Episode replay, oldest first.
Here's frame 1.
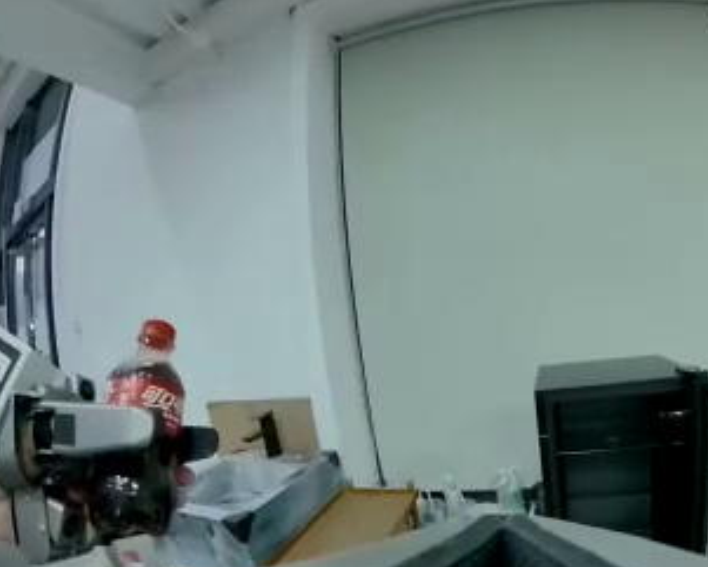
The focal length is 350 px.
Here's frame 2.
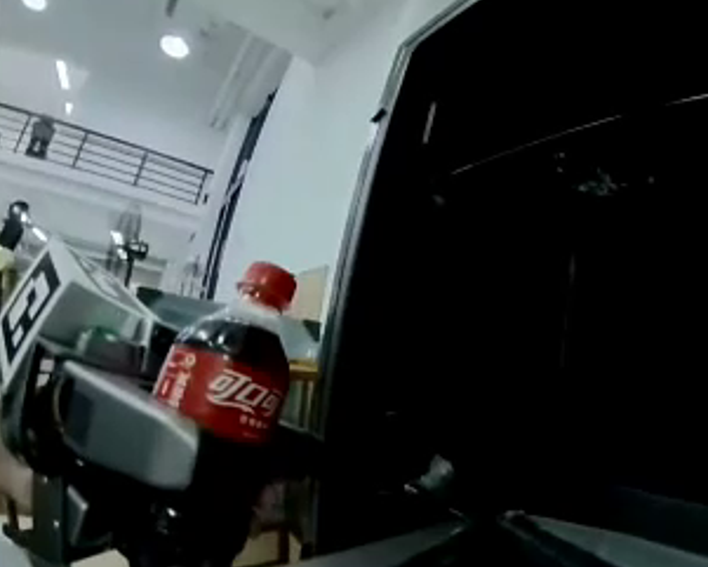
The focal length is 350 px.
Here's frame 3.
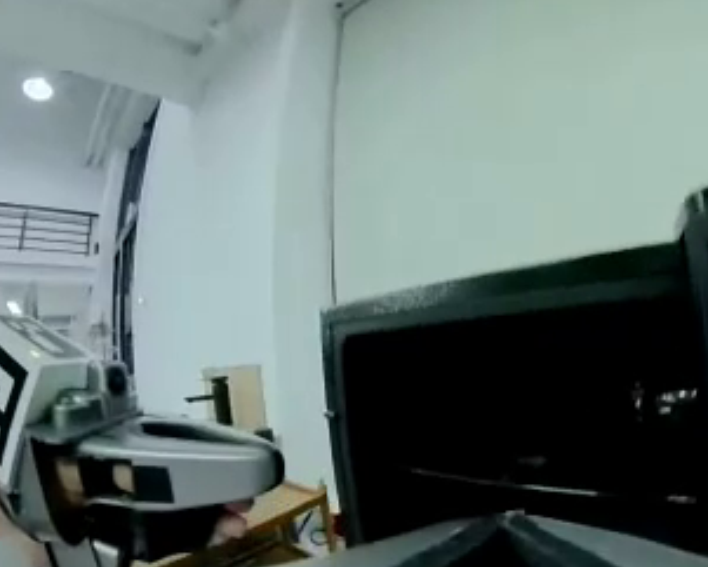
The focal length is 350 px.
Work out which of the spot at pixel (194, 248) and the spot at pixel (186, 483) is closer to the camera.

The nearer one is the spot at pixel (186, 483).

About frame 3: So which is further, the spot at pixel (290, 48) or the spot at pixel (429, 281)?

That's the spot at pixel (290, 48).

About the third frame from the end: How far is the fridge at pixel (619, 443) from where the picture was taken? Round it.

Maybe 62 centimetres.

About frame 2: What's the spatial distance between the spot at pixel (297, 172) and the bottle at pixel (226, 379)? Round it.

About 196 centimetres apart.

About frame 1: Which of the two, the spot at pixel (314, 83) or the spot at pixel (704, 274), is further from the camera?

The spot at pixel (314, 83).

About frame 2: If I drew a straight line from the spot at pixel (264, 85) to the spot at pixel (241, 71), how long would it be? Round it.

They're about 46 centimetres apart.

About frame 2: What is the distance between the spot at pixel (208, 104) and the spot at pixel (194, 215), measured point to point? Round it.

roughly 211 centimetres

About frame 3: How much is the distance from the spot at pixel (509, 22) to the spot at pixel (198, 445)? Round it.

Around 126 centimetres, point to point.

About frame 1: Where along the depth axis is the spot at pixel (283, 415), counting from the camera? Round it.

141 centimetres from the camera.

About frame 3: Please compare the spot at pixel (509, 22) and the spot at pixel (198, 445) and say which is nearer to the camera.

Looks like the spot at pixel (198, 445).

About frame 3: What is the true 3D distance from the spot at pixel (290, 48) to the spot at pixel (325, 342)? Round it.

roughly 151 centimetres

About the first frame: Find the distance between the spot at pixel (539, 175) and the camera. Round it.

It's roughly 121 centimetres from the lens.

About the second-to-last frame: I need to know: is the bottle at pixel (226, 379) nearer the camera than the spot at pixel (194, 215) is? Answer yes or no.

yes

